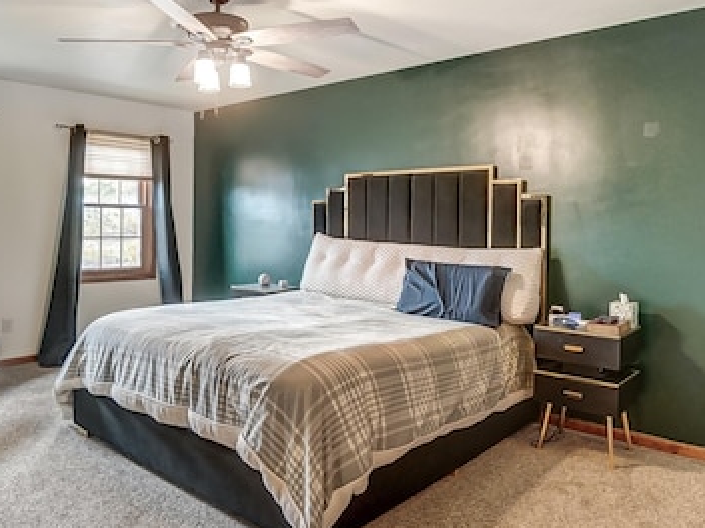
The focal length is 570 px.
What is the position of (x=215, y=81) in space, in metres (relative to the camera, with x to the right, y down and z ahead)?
(-0.71, -0.95, 2.86)

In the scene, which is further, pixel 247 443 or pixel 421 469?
pixel 421 469

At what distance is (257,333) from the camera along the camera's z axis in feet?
9.53

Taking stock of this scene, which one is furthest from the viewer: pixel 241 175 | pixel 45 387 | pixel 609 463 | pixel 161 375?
pixel 241 175

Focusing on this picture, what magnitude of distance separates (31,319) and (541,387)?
4.32 metres

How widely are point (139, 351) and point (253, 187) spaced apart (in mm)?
3084

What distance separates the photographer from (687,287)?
136 inches

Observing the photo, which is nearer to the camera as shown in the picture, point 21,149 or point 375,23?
point 375,23

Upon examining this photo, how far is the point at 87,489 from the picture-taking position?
9.15ft

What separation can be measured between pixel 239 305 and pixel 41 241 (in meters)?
2.42

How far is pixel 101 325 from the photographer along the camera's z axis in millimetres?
3276

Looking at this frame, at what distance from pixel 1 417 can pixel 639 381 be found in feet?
13.2

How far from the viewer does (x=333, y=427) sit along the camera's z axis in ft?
7.60

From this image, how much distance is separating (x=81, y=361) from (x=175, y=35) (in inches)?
82.2

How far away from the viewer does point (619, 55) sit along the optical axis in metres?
3.55

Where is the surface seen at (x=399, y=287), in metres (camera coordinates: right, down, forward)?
(0.32, 0.15, 4.11)

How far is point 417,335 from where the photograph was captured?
10.0 feet

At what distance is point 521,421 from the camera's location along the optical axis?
3.78 metres

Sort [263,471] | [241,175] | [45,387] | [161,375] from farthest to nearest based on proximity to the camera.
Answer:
1. [241,175]
2. [45,387]
3. [161,375]
4. [263,471]

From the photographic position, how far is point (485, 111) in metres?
4.14

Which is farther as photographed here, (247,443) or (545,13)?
(545,13)

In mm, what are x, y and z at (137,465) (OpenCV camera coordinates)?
(-1144, 1053, 3057)

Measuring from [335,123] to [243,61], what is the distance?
214 cm
